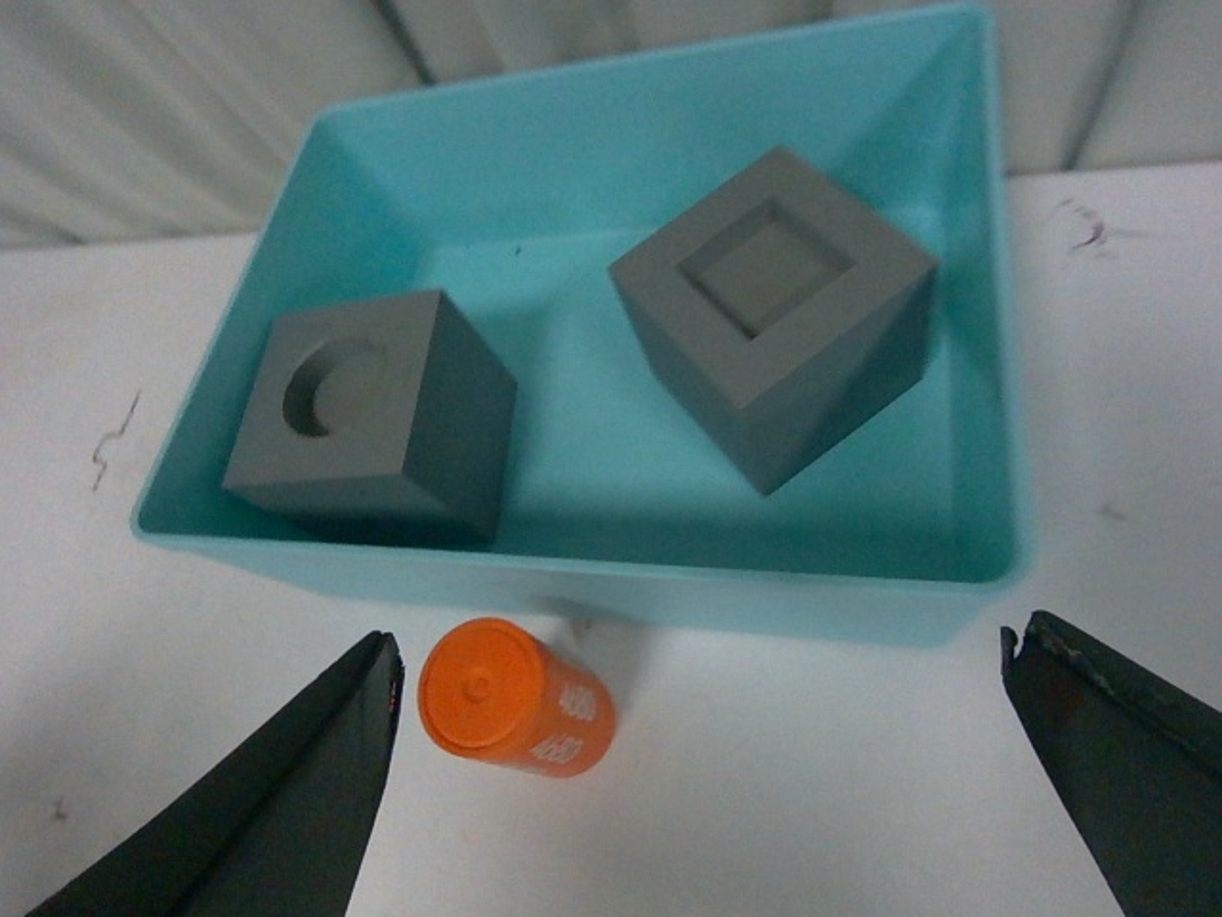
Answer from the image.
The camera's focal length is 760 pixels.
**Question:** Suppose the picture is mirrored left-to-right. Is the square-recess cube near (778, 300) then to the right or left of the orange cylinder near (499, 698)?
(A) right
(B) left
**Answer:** (B)

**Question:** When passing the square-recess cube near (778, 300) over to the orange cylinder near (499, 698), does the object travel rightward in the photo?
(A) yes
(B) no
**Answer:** (B)

